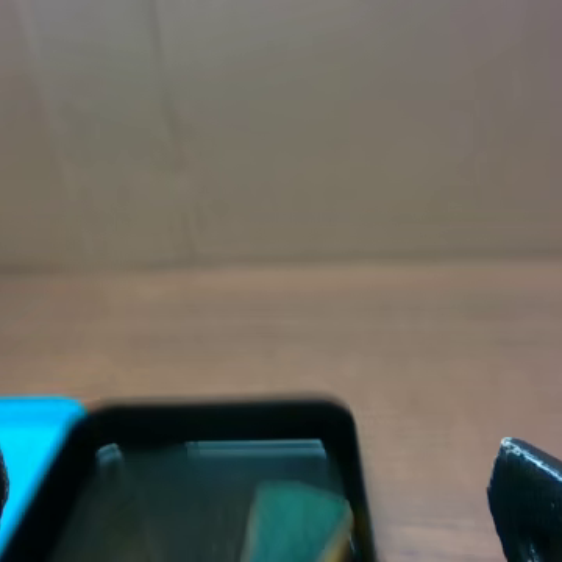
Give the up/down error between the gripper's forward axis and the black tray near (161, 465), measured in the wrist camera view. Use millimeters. down: 187 millimeters
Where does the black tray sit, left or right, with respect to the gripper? left
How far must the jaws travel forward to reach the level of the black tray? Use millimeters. ~188 millimeters
